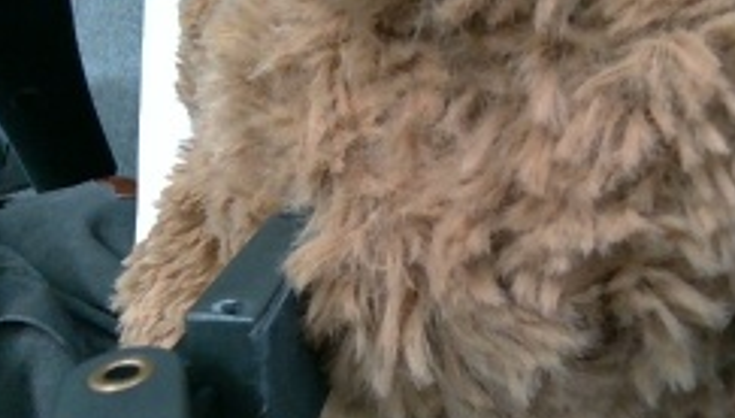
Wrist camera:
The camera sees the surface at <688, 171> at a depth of 73mm.
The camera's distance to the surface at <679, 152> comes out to 72mm.
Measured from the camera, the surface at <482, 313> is 76mm away.
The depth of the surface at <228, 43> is 105mm.
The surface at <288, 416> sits 80mm from the camera.
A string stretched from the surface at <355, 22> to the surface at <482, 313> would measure 42mm.
